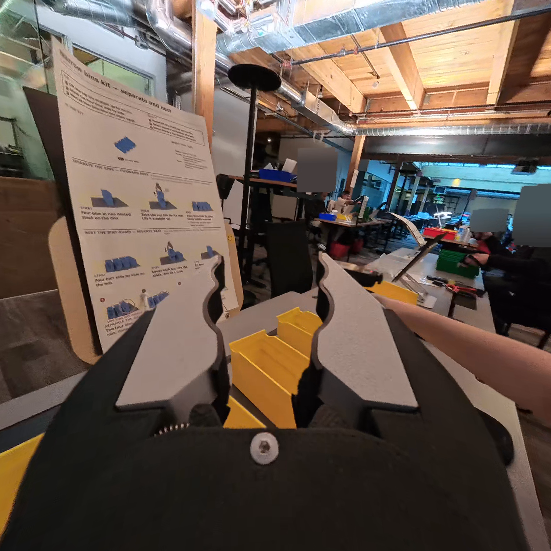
Please tell me the depth of the point at x=5, y=69 as seen from the camera.
Options: 268.0 inches | 133.3 inches
=> 133.3 inches
Tell me the distance from the camera to the black lamp pole located at x=248, y=155.
Options: 80.5 inches | 41.0 inches | 158.2 inches | 310.6 inches
=> 80.5 inches
Given the point at x=222, y=350 and the instruction sheet located at x=131, y=206, return the one farther from the camera.
Options: the instruction sheet located at x=131, y=206 | the point at x=222, y=350
=> the instruction sheet located at x=131, y=206
Let me know the depth of the point at x=238, y=186.
Options: 353.5 inches | 196.4 inches
=> 196.4 inches
I want to know how far the point at x=390, y=348 is from the camera.
Options: 3.0 inches | 6.0 inches | 23.6 inches | 11.9 inches
=> 3.0 inches
Can you tell me whether the point at x=0, y=423 or the point at x=209, y=321 is closer to the camera?
Options: the point at x=0, y=423 | the point at x=209, y=321
=> the point at x=209, y=321
Estimate how far from the lens the point at x=27, y=283 is.
Options: 46.7 inches | 15.5 inches | 26.9 inches | 81.3 inches
=> 81.3 inches
